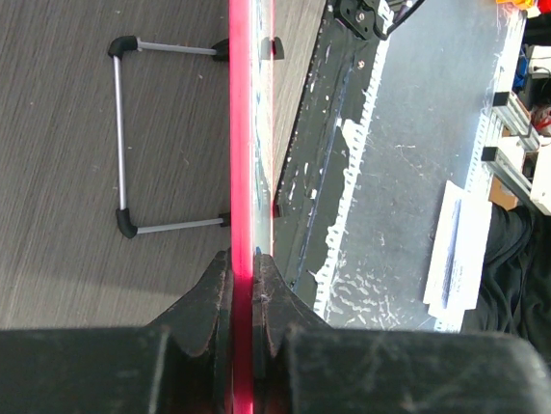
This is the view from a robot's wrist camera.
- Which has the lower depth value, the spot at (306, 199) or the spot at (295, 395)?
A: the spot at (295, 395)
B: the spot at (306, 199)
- A
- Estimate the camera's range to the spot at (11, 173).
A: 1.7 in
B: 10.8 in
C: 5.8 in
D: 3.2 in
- B
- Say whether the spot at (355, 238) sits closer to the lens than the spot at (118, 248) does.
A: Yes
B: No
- B
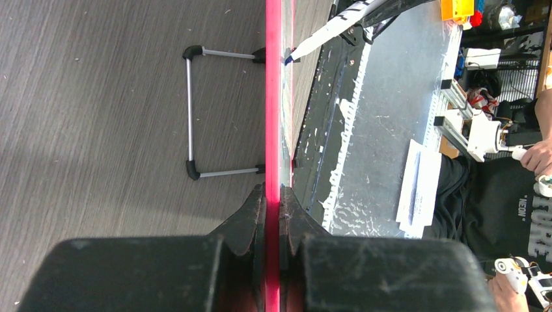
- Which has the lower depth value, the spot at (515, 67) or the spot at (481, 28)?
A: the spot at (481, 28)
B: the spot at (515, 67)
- A
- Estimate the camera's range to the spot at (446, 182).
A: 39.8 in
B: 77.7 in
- A
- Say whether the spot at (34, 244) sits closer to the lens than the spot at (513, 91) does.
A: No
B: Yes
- B
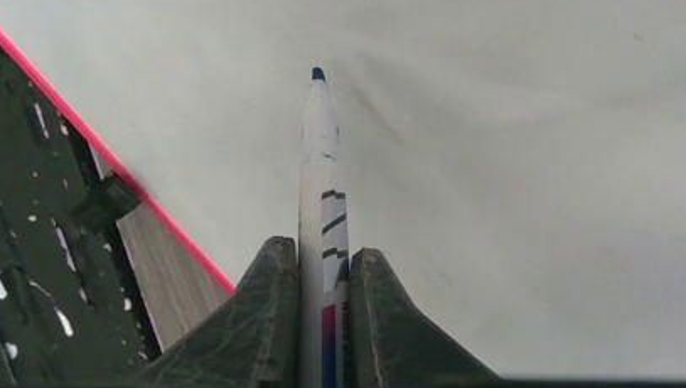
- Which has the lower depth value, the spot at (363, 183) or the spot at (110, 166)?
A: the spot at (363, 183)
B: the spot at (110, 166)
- A
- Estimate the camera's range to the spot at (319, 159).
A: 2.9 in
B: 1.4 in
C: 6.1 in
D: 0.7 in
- C
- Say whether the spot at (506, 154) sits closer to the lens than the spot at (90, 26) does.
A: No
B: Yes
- B
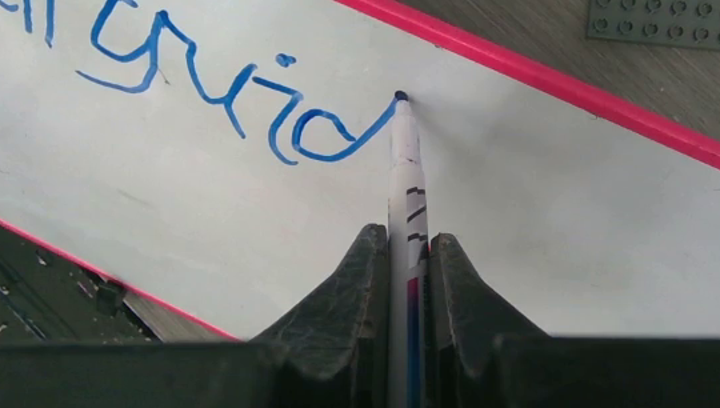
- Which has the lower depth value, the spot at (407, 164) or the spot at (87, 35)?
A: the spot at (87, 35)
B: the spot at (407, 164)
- B
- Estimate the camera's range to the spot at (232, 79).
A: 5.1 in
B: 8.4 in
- B
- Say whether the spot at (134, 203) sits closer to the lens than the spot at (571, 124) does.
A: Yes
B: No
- B
